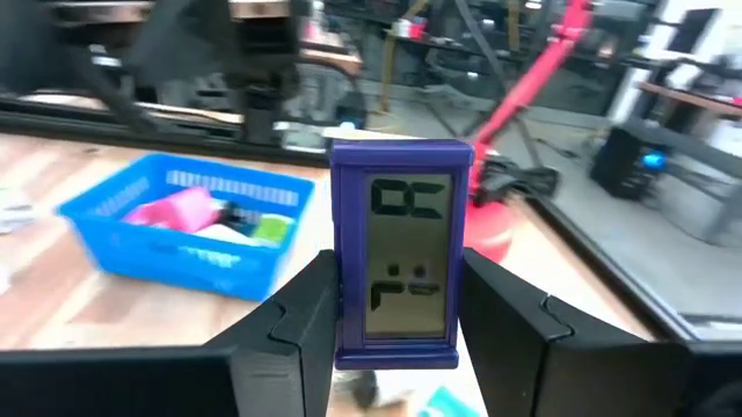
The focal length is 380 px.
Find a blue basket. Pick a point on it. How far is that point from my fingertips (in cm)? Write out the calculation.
Where the fingertips would meet: pixel (405, 269), depth ≈ 10.9 cm
Blue basket: pixel (143, 253), depth ≈ 25.6 cm
Forward = object depth - fingertip depth = 25.6 - 10.9 = 14.7 cm
Right of the fingertips ≈ -16.5 cm
Down from the fingertips ≈ 1.4 cm
Distance = √(forward² + right² + down²) = √(14.7² + (-16.5)² + 1.4²) = 22.1 cm
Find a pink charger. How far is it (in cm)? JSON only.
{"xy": [183, 212], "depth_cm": 28.1}
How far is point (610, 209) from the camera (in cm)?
269.1
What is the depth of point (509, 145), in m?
3.532
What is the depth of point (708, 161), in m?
2.589
